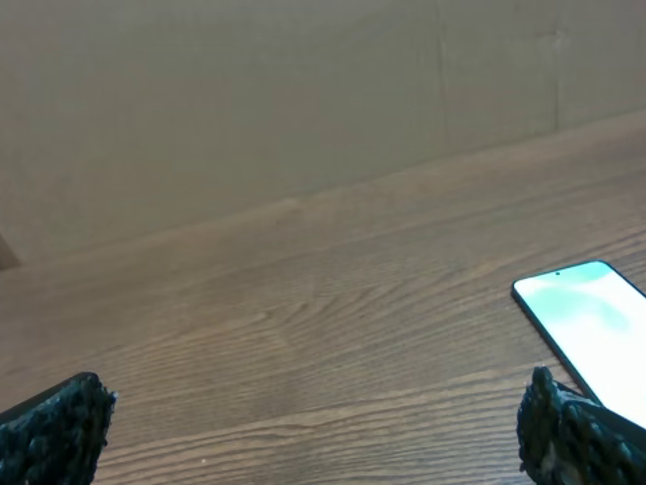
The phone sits 25.9 centimetres from the gripper's fingertips.
